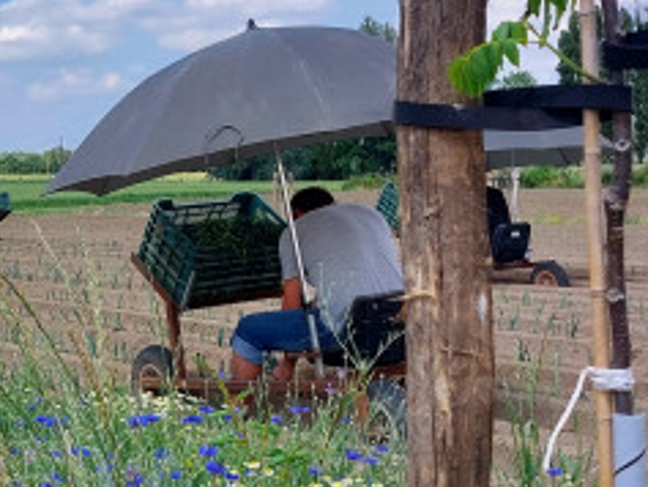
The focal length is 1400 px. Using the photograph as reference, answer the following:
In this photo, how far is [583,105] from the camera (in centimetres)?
262

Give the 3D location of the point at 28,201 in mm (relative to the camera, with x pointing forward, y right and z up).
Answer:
(47101, -10044, 1434)

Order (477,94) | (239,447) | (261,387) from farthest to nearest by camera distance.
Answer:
1. (261,387)
2. (239,447)
3. (477,94)

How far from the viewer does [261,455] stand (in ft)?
15.6

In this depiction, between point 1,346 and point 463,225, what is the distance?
890 cm

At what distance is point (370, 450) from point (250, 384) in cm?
243

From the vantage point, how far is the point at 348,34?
790cm

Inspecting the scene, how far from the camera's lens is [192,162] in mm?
7217

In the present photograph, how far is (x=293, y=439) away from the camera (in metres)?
5.43

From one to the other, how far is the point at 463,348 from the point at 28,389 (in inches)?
87.5

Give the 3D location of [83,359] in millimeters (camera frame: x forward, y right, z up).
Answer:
(3270, -564, -275)

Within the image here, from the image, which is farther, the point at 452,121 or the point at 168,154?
the point at 168,154

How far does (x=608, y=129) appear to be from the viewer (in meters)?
2.84

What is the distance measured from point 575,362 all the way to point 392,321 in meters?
4.11

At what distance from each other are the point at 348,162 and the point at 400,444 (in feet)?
145

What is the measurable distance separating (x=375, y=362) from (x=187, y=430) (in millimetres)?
2319

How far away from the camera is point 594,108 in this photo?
263 cm

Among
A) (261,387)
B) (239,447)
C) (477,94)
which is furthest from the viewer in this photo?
(261,387)

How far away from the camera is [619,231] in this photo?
101 inches

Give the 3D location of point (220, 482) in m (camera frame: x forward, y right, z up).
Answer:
(3.75, -0.28, -0.63)

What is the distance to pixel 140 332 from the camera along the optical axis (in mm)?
12331

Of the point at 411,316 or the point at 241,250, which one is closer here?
the point at 411,316
